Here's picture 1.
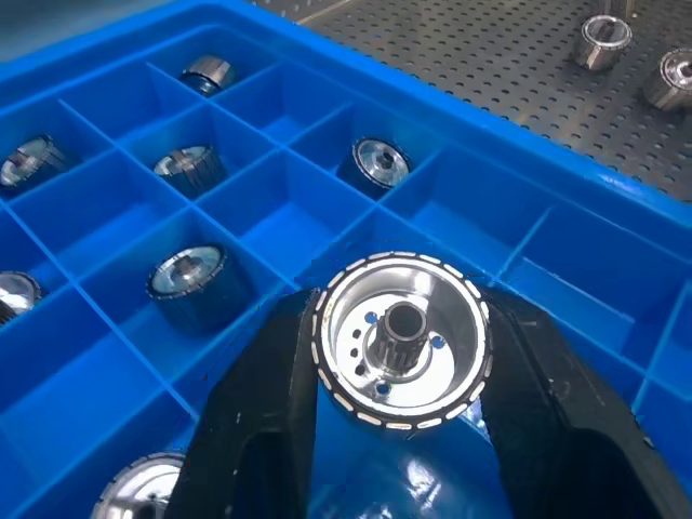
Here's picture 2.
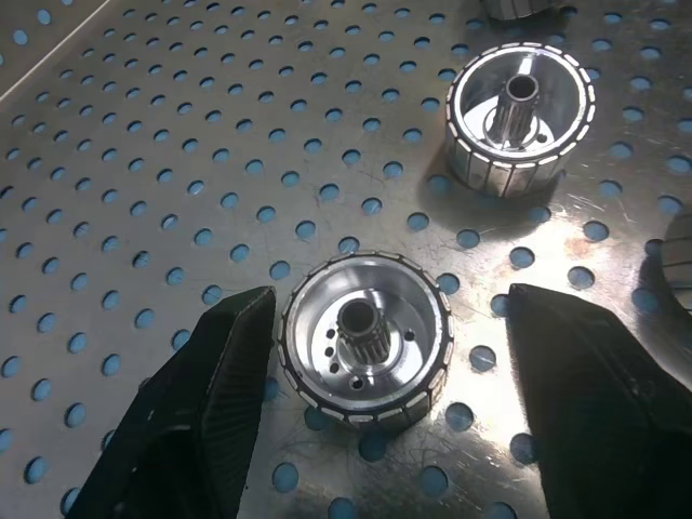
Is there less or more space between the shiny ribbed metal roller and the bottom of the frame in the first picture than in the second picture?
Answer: Less.
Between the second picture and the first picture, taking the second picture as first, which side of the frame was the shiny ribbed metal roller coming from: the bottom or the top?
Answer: The top.
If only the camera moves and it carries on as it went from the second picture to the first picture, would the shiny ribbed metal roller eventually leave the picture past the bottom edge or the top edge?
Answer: The bottom edge.
